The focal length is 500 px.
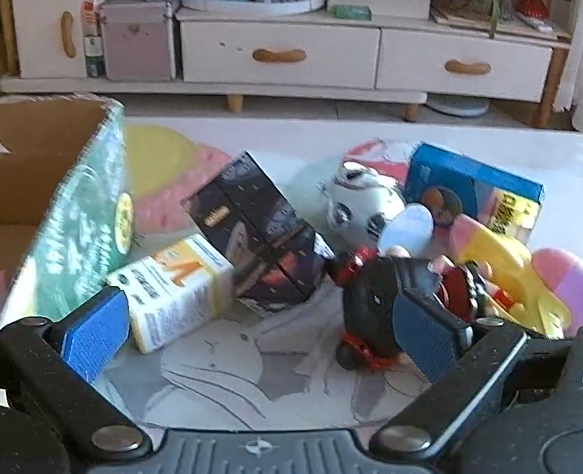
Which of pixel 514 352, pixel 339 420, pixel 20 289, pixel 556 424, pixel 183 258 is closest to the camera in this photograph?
pixel 556 424

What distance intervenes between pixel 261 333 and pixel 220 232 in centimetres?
7.2

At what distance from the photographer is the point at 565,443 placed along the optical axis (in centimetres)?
5.8

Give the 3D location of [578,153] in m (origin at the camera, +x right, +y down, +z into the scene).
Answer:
(0.308, -0.079, 0.455)

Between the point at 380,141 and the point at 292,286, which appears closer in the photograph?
the point at 292,286

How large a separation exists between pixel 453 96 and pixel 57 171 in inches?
52.30

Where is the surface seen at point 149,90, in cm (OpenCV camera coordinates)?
(-40.6, -41.5, 132.2)

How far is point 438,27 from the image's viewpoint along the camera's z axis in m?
1.230

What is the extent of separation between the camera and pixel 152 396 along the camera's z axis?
0.246 metres

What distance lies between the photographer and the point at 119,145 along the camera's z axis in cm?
27.3

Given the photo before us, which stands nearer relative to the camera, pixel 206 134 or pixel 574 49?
pixel 206 134

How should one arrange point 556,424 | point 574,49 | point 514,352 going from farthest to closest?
point 574,49 > point 514,352 > point 556,424

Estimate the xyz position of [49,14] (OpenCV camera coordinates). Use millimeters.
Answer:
(-704, -632, 1193)

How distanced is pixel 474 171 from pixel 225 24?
1071mm

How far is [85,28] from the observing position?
122.4 cm

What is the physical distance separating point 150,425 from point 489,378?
0.201 metres

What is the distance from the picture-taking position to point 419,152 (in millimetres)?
347

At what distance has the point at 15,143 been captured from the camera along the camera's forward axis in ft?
0.950

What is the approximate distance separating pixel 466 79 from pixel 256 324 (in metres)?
1.256

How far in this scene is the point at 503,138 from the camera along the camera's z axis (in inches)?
18.49

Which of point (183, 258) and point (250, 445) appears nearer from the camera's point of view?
point (250, 445)

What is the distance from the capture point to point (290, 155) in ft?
1.410

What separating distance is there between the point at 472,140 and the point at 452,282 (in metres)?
0.255
